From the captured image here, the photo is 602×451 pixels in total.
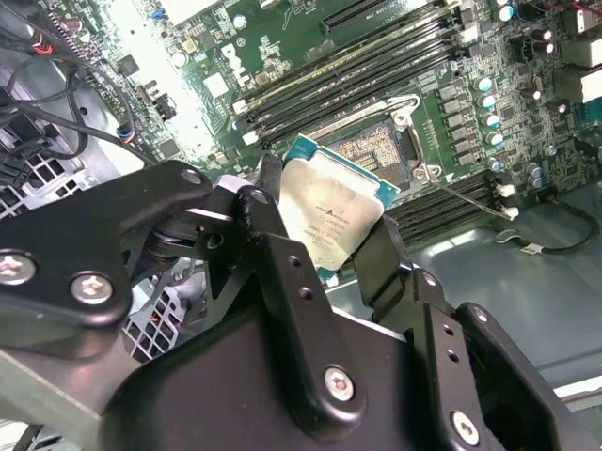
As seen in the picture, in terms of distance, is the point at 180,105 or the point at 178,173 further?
the point at 180,105

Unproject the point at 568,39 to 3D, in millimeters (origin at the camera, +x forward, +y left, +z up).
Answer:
(230, -168, 115)

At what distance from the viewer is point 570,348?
19.4 cm

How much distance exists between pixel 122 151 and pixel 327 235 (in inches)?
8.20

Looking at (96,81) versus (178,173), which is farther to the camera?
(96,81)

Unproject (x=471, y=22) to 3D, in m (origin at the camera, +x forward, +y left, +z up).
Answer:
(0.221, -0.103, 0.121)

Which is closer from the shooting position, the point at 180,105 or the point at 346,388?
the point at 346,388

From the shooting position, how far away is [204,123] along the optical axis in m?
0.261

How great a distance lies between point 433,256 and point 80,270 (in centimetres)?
28.8

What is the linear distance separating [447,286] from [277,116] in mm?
174

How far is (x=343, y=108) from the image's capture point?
25.4cm

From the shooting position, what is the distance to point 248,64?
243 mm

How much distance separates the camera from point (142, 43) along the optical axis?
23.6 cm

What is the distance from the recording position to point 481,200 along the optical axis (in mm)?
290

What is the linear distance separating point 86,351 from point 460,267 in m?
0.276

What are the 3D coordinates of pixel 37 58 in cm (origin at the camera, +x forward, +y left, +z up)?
(23.0, 16.4, 10.3)

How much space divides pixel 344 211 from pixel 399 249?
25 millimetres

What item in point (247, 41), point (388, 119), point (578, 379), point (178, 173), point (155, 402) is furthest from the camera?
point (388, 119)

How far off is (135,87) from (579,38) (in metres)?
0.281

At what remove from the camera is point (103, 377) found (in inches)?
2.33

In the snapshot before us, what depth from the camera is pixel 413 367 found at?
0.279ft

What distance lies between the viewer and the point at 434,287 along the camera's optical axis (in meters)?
0.117

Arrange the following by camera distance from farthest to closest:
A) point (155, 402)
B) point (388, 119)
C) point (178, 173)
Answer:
point (388, 119)
point (178, 173)
point (155, 402)
